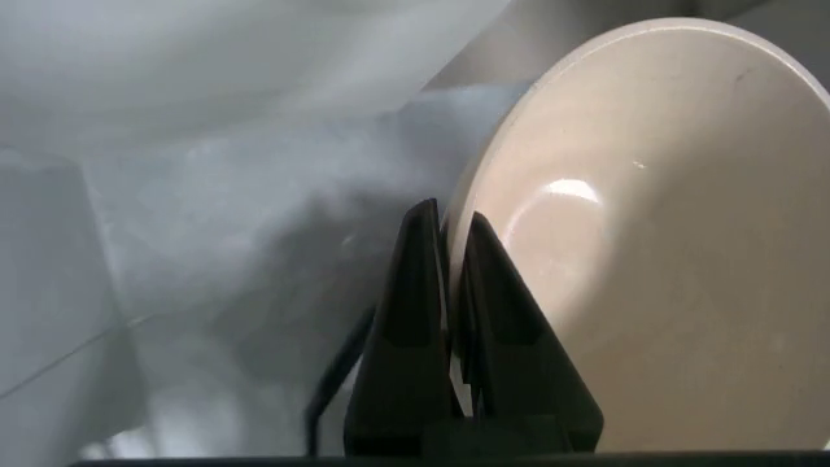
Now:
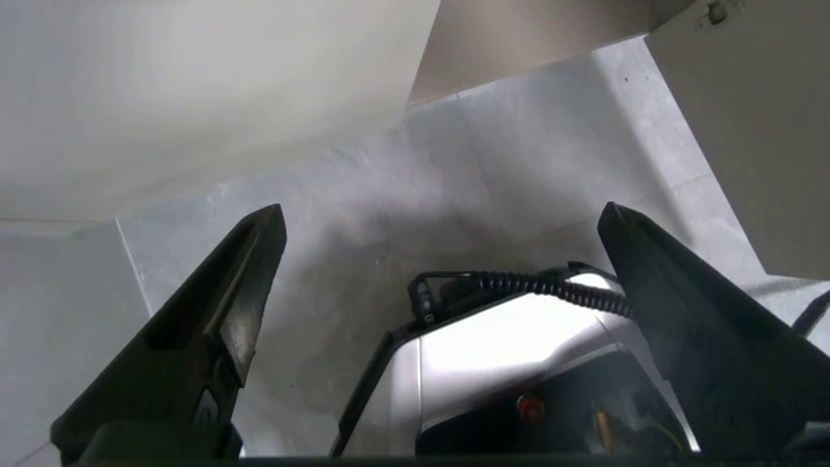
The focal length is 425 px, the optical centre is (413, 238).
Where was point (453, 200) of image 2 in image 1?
[431, 189]
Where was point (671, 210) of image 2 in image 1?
hidden
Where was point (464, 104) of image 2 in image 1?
[453, 100]
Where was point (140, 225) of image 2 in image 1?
[112, 171]
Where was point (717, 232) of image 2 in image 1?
hidden
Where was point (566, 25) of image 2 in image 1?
[560, 45]
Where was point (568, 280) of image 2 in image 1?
moved
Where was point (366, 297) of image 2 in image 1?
[339, 272]
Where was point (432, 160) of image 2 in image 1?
[417, 148]
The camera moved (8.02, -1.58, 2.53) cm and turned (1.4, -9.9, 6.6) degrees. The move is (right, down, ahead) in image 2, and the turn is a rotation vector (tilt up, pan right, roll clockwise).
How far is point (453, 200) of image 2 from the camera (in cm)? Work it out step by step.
Same point in image 1: (431, 189)
Lens distortion: small
Without the rotation = (431, 189) rotated by (-1.4, 9.9, -6.6) degrees = (500, 192)
Disparity in x = 500 - 453 = 47 px
Pixels from centre = 500 - 413 = 87 px
Depth = (focal length · move right - pixels from centre · move ahead) / disparity = (425 · 8.02 - 87 · 2.53) / 47 = (3408.5 - 220.11) / 47 = 3188.39 / 47 = 67.8 cm
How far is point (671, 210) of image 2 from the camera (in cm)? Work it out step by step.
Same point in image 1: hidden, so can't triangulate
Depth ≈ 72.9 cm
